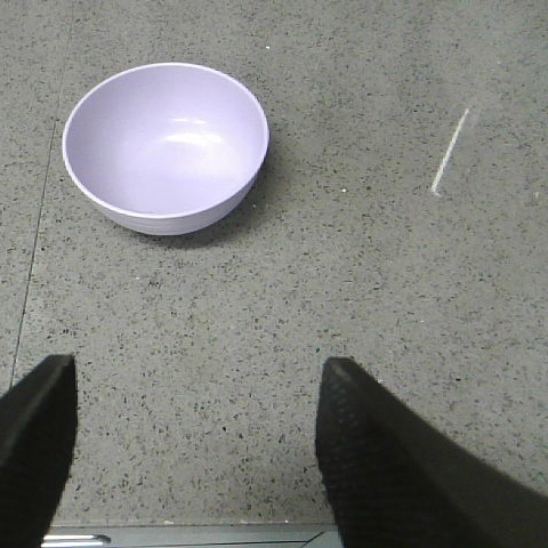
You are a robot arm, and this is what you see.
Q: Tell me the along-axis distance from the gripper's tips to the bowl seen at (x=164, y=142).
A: ~31.9 centimeters
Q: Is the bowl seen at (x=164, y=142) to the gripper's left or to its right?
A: left
